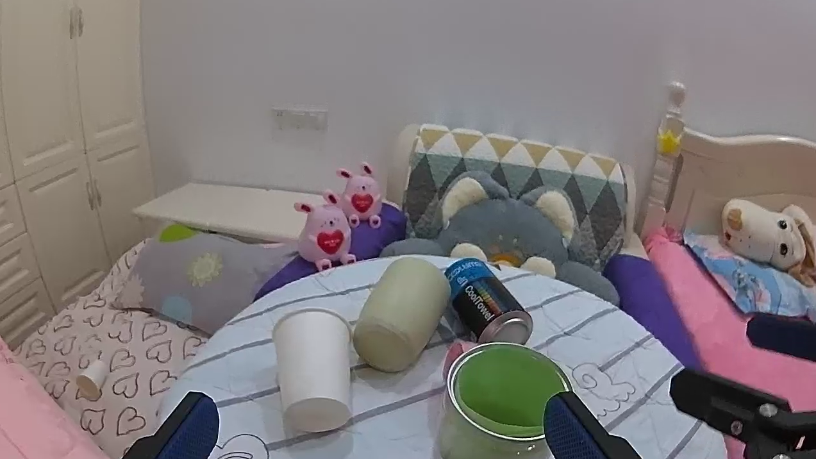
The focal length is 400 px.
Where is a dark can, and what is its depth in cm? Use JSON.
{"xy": [481, 300], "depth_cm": 38.7}
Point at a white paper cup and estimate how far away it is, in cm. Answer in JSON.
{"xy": [310, 338], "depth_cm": 31.6}
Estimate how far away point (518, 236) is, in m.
0.947
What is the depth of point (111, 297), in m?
1.168
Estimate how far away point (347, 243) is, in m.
0.839
